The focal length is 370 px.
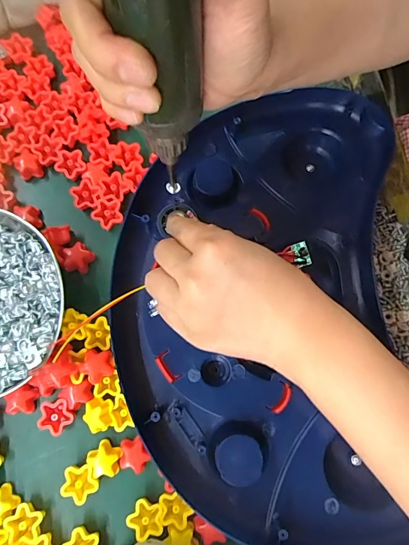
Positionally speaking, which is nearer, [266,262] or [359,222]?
[266,262]

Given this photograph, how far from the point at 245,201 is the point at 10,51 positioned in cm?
26.4

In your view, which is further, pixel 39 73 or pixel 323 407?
pixel 39 73

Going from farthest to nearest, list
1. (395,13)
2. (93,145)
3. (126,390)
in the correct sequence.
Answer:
(93,145), (126,390), (395,13)

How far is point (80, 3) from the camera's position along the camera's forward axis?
0.148m

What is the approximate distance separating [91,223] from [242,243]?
0.575 ft

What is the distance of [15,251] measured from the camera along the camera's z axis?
27.7cm

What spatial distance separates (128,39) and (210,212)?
163mm

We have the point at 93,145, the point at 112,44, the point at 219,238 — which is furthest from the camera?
the point at 93,145

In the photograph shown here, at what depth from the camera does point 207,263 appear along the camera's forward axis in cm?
20.0

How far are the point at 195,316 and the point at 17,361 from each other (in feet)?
0.444

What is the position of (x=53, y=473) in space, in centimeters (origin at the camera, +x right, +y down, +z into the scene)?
(-11.8, 15.7, 28.9)

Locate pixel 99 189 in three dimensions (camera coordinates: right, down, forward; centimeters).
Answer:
(-9.1, -7.2, 32.1)

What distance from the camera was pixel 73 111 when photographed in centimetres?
33.7

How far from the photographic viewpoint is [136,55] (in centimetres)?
15.0

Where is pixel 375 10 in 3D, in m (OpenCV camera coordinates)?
(0.105, -0.160, 0.227)

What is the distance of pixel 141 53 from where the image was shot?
0.150 metres

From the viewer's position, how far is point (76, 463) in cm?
28.9

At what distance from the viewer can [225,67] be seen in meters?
0.178

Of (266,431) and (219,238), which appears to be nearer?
(219,238)

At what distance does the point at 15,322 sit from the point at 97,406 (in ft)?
0.284

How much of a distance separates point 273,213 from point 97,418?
8.25 inches

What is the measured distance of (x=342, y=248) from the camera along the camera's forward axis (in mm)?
294
